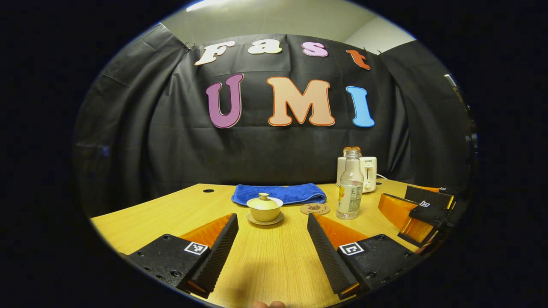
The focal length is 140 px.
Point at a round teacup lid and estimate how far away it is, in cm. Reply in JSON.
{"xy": [261, 203], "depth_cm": 28.4}
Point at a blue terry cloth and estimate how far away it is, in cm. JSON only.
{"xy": [297, 193], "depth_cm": 46.5}
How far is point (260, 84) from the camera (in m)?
0.633
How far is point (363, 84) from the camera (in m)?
0.606
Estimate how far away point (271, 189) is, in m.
0.514
